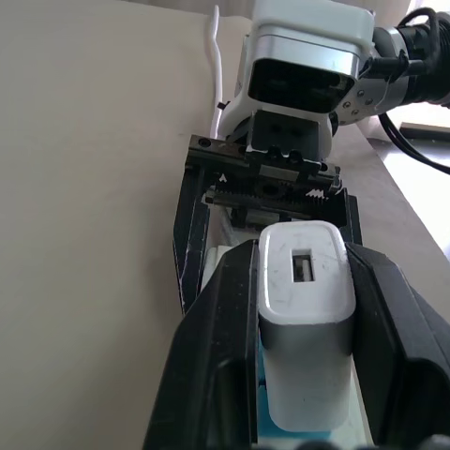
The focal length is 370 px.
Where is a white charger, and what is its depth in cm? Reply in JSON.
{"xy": [305, 324], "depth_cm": 7.7}
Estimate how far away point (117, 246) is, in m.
0.200
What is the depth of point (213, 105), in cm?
34.2
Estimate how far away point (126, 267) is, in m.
0.191
